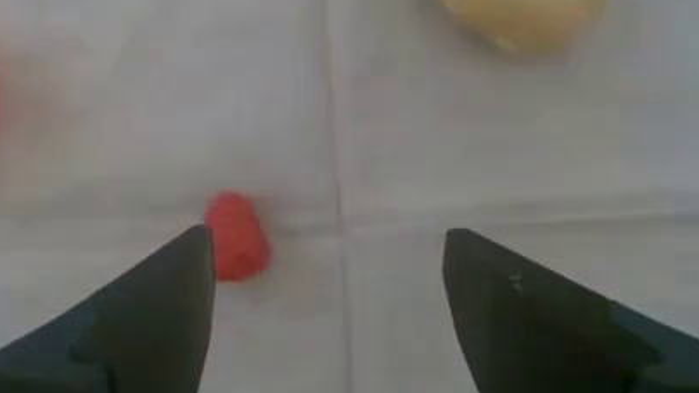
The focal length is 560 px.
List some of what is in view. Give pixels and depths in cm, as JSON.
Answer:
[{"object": "small red berry", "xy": [238, 236], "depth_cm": 16.4}]

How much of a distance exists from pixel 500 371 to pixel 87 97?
0.505 feet

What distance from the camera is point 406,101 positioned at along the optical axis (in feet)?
0.60

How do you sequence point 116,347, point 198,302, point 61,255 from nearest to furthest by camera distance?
point 116,347 < point 198,302 < point 61,255

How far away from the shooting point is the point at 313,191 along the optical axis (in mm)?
178

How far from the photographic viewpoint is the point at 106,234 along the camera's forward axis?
6.84 inches

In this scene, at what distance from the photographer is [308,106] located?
0.18 meters

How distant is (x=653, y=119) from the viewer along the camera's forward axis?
18.5cm

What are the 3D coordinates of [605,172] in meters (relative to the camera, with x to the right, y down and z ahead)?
(0.078, -0.008, 0.182)

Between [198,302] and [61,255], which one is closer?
[198,302]

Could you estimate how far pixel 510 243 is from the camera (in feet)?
0.59

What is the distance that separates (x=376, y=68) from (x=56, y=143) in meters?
0.11

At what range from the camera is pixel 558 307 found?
0.256 ft

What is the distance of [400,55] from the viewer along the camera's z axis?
18.6 centimetres

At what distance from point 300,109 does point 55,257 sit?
92 mm

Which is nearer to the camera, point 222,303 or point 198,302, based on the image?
point 198,302

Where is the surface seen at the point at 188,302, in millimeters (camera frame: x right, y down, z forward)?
(-23, 15, 80)

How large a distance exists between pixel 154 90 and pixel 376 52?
0.07 metres
